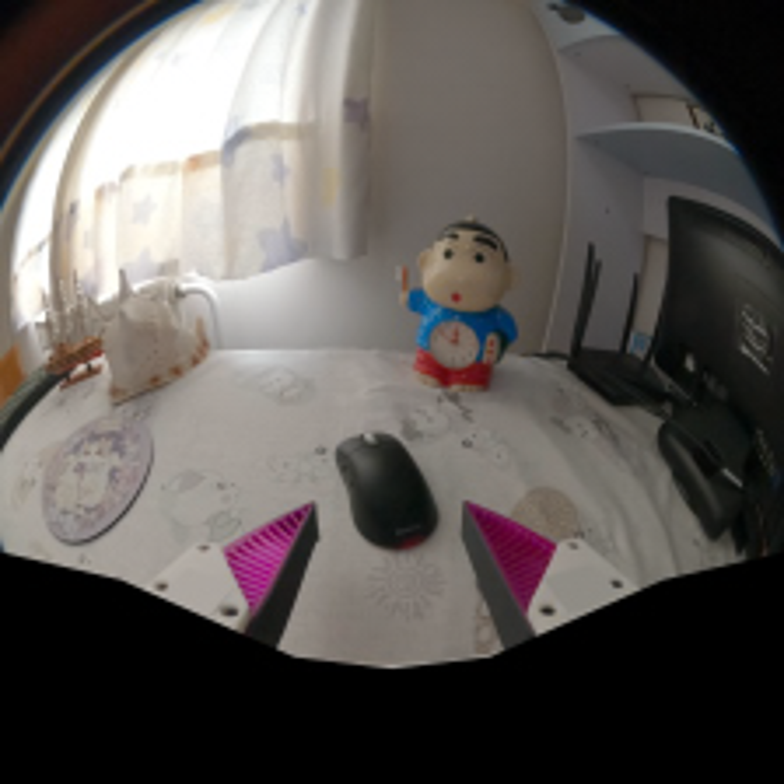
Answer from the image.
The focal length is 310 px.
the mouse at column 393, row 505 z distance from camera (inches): 8.7
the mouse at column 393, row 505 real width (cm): 5.9
